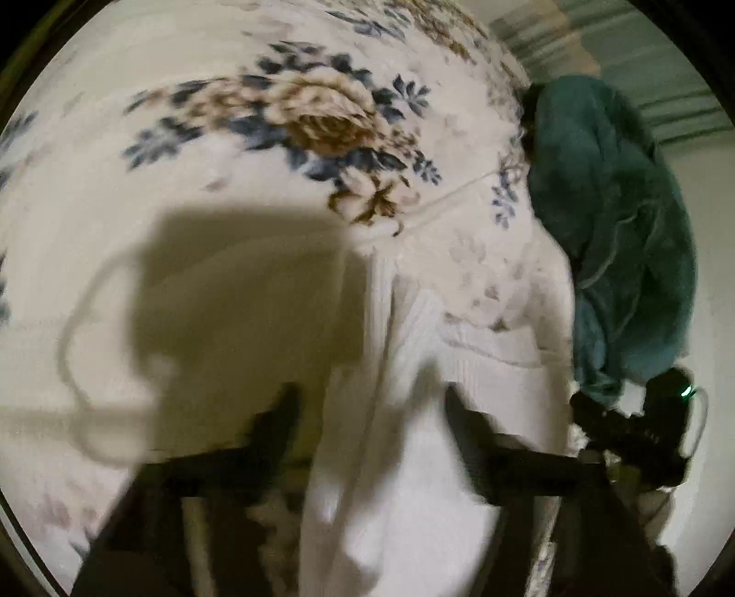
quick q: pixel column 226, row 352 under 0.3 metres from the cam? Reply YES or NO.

YES

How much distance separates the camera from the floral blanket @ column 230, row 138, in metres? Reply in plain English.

0.123 metres or so.

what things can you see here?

a cream blanket with a flower print, a white ribbed knit garment, a bunched dark teal cloth, black gripper fingers, and another black device with a small green light.

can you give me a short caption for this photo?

a gripper reaches over a white ribbed garment lying on a flowery blanket.

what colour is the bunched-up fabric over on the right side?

dark teal green

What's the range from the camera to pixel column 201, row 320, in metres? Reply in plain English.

Pixel column 201, row 320 sits about 0.114 metres away.

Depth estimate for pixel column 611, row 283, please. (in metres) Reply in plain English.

I'd estimate 0.410 metres.

